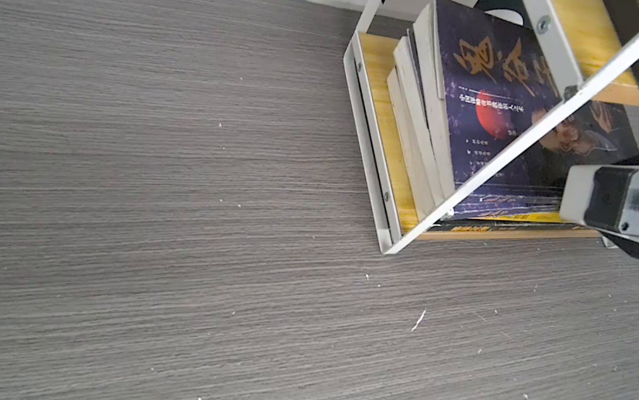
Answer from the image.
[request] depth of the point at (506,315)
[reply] I'd say 388 millimetres.
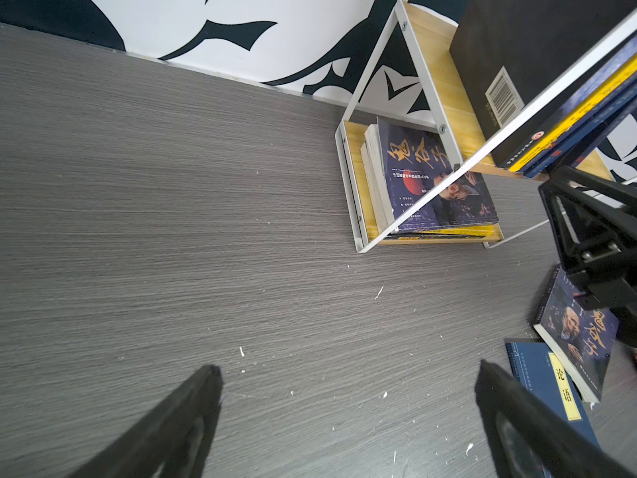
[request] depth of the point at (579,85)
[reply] I'd say 151 millimetres.
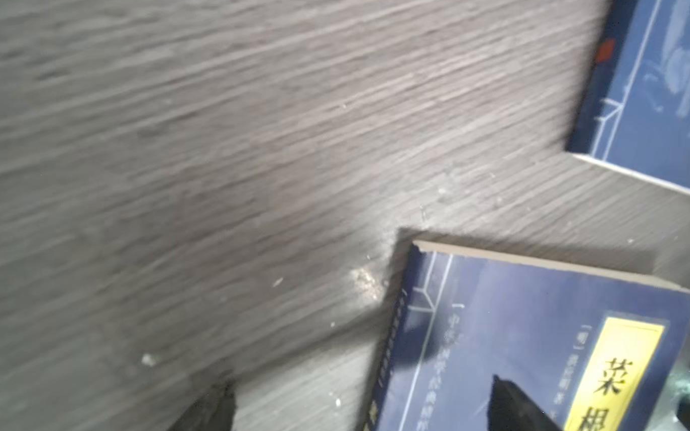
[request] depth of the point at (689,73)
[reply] I'd say 114 millimetres.
